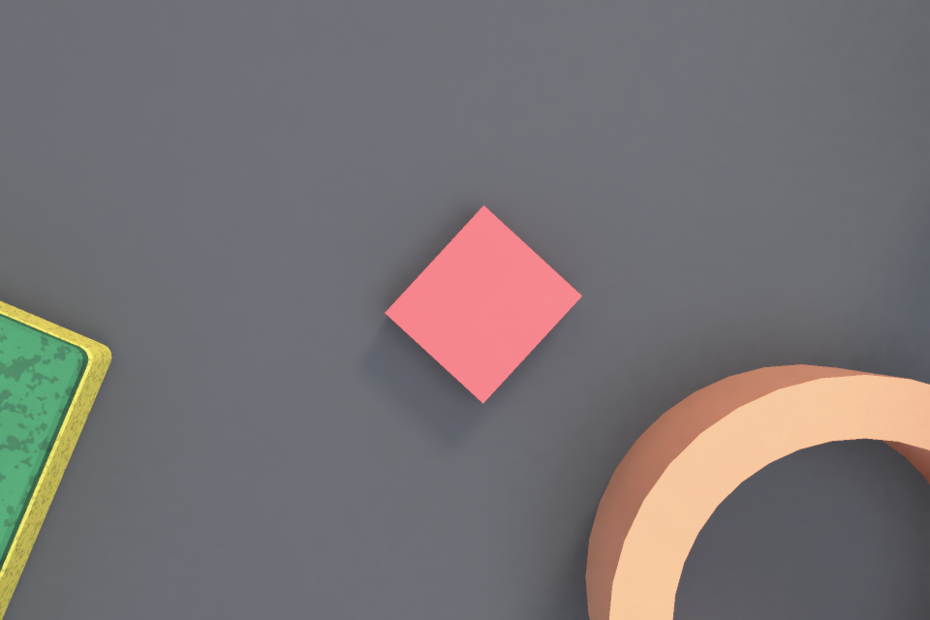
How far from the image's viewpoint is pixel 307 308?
0.986 ft

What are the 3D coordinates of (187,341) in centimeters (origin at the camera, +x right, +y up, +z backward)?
(-6.6, -0.7, -30.1)

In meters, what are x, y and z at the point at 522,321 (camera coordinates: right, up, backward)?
(0.013, -0.002, -0.285)

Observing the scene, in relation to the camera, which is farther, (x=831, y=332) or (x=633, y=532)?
(x=831, y=332)

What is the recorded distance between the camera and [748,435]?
0.829 ft

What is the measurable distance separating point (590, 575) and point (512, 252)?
0.250ft

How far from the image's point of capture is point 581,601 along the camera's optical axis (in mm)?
301

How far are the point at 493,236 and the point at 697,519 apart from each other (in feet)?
0.254

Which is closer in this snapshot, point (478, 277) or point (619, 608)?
point (619, 608)

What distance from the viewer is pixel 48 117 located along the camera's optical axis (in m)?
0.301

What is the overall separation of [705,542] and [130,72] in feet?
0.576

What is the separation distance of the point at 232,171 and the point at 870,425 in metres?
0.154

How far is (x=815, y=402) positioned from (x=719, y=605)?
7.1cm

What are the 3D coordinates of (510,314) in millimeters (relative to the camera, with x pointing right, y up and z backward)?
(10, -1, -285)

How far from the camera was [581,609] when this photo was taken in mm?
301

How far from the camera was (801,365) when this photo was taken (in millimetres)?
296

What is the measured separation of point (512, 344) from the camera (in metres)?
0.285

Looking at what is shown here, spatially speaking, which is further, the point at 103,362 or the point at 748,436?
the point at 103,362

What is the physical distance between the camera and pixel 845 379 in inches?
9.94

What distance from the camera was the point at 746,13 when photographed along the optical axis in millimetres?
301

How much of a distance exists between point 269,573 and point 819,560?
0.426 ft
